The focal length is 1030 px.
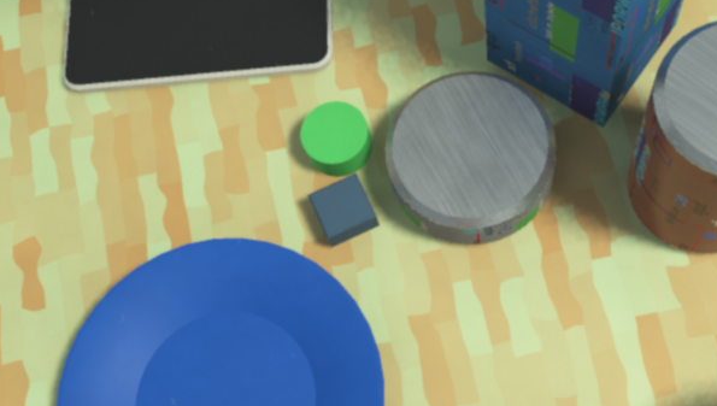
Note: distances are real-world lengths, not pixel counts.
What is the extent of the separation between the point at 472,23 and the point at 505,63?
0.119 feet

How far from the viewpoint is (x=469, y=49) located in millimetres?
567

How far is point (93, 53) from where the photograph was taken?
0.590 m

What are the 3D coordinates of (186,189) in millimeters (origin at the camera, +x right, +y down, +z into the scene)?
(-93, -7, 562)

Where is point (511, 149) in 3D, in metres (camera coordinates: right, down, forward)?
(0.075, -0.026, 0.506)

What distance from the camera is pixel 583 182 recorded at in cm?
53.2

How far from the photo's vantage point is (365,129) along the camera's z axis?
0.538 m

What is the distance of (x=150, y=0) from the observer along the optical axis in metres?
0.597

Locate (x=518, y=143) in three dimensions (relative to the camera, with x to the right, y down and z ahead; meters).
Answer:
(0.079, -0.029, 0.507)

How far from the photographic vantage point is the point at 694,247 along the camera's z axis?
1.641 feet

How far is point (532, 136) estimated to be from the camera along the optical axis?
1.665 ft

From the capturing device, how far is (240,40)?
57.9 centimetres

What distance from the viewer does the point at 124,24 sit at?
0.593 m
